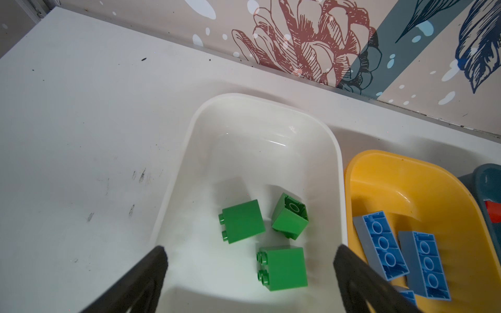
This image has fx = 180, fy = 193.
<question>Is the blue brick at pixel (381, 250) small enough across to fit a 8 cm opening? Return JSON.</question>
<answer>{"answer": true}</answer>
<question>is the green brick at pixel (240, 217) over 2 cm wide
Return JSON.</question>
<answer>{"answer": true}</answer>
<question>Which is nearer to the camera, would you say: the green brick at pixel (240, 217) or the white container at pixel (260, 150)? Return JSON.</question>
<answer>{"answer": "green brick"}</answer>
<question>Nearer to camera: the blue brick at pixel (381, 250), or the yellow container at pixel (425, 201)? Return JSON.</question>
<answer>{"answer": "blue brick"}</answer>
